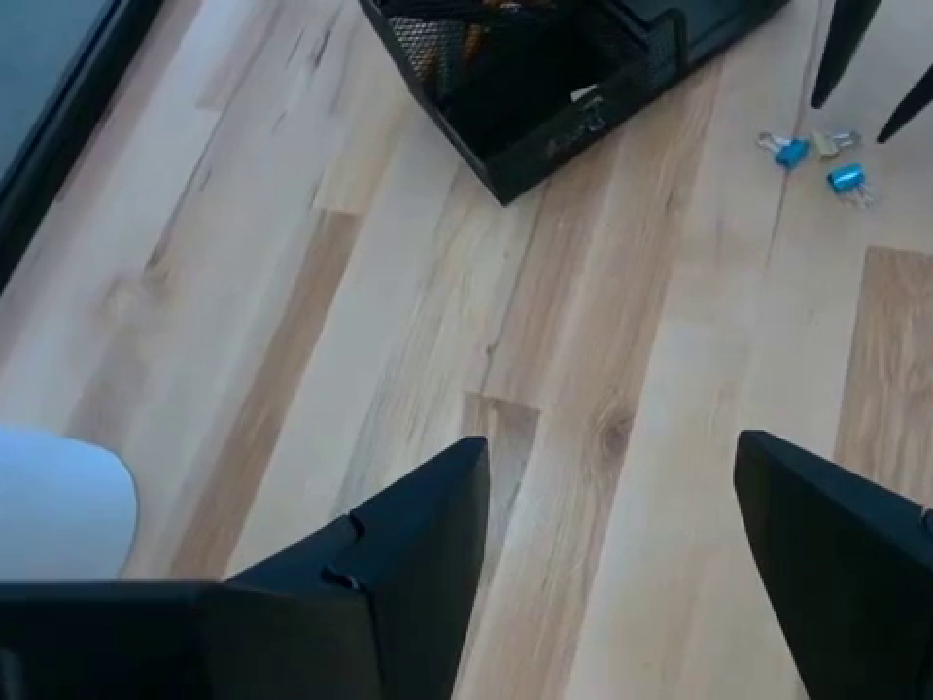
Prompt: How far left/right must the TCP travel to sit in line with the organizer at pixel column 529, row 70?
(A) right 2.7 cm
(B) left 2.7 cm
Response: (B) left 2.7 cm

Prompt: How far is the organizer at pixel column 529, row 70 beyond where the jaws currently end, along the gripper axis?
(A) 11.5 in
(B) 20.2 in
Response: (A) 11.5 in

